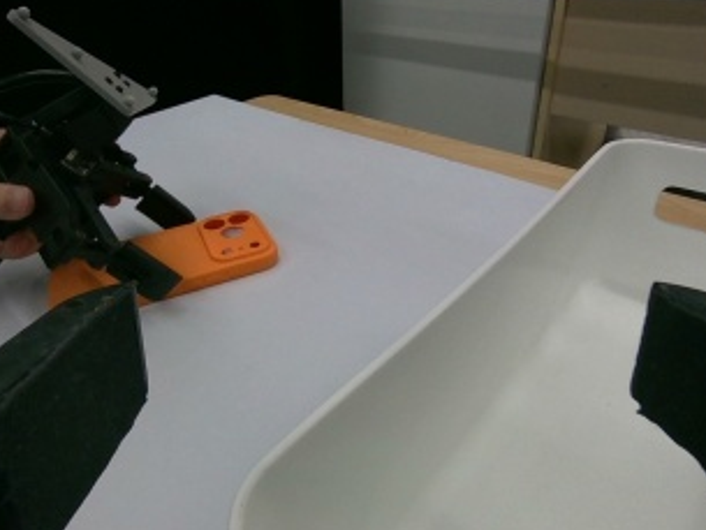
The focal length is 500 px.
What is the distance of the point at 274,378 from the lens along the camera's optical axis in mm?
265

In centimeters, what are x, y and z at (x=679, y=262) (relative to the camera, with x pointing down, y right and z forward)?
(-0.1, 18.0, 28.0)

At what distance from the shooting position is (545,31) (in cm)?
132.2

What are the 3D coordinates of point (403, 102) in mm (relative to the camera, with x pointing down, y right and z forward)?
(-544, 170, 1693)

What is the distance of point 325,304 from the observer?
0.315m

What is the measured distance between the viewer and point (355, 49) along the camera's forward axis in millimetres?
1712

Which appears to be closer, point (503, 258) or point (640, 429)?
point (503, 258)

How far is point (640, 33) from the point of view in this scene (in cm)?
120.5

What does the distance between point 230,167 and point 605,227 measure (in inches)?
13.65

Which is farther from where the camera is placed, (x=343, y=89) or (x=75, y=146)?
(x=343, y=89)

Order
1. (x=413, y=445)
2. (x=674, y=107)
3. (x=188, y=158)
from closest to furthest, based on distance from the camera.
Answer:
1. (x=413, y=445)
2. (x=188, y=158)
3. (x=674, y=107)

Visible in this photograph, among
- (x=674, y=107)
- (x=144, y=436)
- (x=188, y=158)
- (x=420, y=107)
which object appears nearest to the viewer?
(x=144, y=436)

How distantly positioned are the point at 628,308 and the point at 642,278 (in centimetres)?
1.9

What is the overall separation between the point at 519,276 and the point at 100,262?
0.732ft

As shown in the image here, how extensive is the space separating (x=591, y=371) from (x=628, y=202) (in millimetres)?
97

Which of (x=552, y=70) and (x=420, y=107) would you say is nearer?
(x=552, y=70)

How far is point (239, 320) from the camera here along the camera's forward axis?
30.4 cm

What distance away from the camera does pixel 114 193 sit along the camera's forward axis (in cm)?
34.9

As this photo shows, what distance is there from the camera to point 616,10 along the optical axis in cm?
121.8

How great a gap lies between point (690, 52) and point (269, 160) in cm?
113.6

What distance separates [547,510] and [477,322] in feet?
0.266

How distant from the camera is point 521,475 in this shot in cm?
21.1

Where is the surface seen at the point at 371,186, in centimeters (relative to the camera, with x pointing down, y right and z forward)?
(-7.0, 1.6, 44.7)
